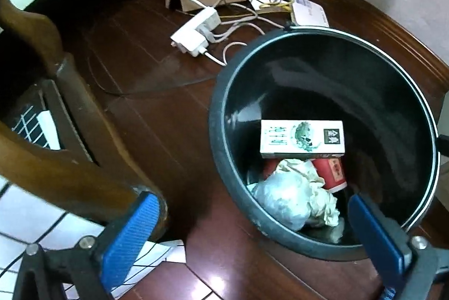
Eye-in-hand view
Operator: Toward the black round bin at (x=295, y=72), does the cardboard box at (x=283, y=139) need to move up or down in the image?
Robot: up
Operator: Give the horizontal direction the black round bin at (x=295, y=72) has to move in to be centred in the image.
Robot: left
Operator: Is the width of the cardboard box at (x=283, y=139) shorter than 0.1 metres?
Robot: yes
